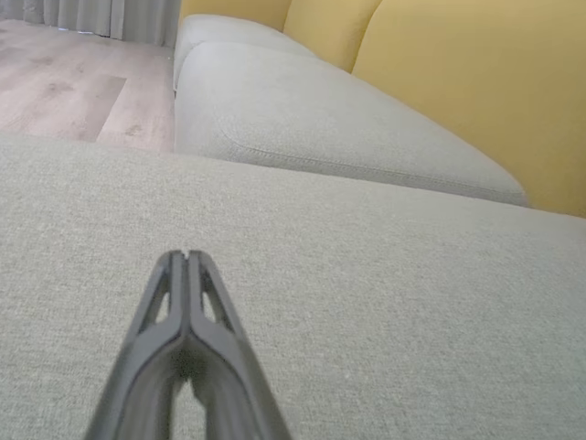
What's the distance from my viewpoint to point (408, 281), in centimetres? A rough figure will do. The camera sees point (408, 281) at a depth of 32 cm.
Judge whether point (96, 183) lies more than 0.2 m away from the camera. Yes.
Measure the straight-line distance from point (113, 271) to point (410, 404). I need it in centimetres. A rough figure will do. A string stretched from point (113, 271) to point (410, 404) would measure 17 cm.
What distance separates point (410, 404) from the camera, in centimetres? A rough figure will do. Looking through the camera, point (410, 404) is about 23 cm away.
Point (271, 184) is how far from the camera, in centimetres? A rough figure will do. The camera is separated from point (271, 184) by 43 cm.
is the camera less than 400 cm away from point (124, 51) Yes.
